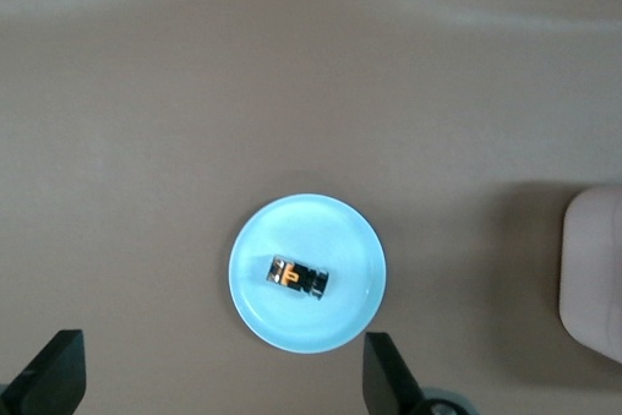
Is the blue plate at (314, 229) more than 9 cm wide, edge to edge? Return a boolean. true
